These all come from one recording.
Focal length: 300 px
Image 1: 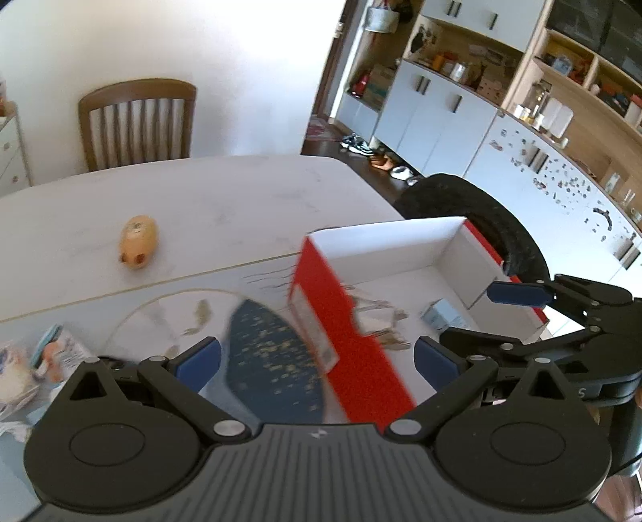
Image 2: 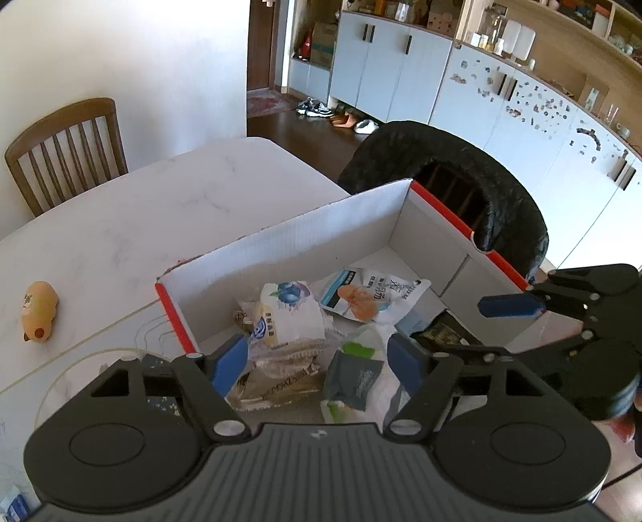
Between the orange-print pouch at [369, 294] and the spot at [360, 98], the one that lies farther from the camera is the spot at [360, 98].
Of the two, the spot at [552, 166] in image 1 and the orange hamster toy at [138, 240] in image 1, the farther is the spot at [552, 166] in image 1.
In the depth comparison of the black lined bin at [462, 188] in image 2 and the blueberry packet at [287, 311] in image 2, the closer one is the blueberry packet.
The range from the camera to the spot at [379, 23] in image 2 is 153.6 centimeters.
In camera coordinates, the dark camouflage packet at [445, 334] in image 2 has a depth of 24.7 centimeters.
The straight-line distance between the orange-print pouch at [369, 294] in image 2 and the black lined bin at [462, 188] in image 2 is 49.5 centimeters.
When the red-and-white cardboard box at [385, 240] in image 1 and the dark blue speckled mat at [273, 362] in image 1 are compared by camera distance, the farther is the red-and-white cardboard box.
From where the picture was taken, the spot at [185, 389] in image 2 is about 7.4 centimeters away.
